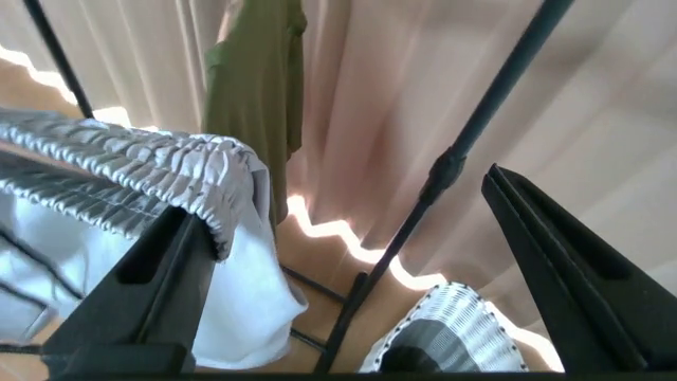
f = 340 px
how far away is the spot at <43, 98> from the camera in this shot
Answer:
109.1 cm.
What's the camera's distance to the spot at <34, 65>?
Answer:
97.0 cm.
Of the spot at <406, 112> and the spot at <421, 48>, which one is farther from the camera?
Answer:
The spot at <406, 112>.
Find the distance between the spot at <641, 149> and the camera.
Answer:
52.6 cm.
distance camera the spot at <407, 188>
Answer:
79.5 cm.
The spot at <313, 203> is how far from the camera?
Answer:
100.9 cm.
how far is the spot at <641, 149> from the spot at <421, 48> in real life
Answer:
37.5 cm.
